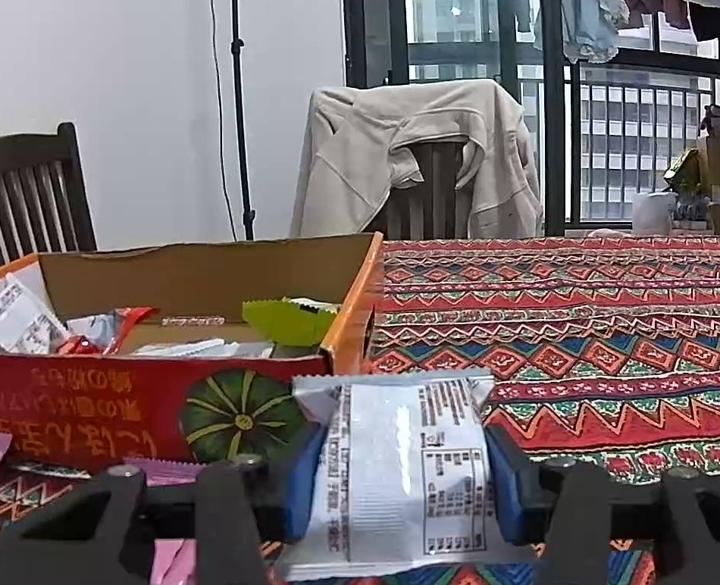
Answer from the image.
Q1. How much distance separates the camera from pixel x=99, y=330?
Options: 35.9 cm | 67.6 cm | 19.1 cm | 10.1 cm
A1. 35.9 cm

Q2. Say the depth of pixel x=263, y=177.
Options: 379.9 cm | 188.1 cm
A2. 188.1 cm

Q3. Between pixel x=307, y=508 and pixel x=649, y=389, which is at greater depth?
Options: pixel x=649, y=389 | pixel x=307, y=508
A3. pixel x=649, y=389

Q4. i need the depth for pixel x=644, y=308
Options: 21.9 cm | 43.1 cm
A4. 43.1 cm

